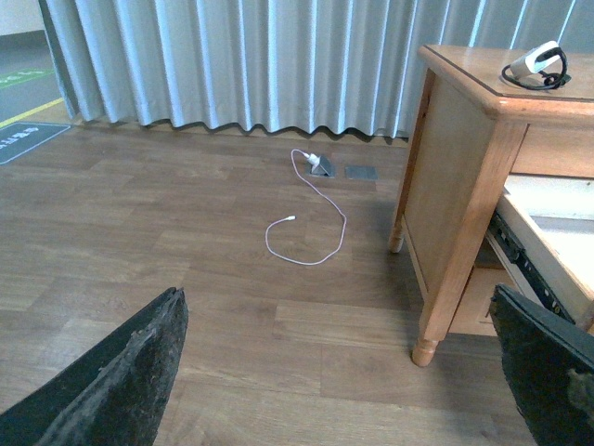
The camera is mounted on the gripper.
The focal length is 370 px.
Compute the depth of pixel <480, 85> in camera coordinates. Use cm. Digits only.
45.2
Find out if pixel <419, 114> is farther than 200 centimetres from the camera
no
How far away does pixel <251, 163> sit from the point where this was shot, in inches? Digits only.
59.0
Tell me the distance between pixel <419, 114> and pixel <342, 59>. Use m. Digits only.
0.920
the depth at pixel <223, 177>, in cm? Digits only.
138.5
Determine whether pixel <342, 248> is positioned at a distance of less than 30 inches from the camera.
no
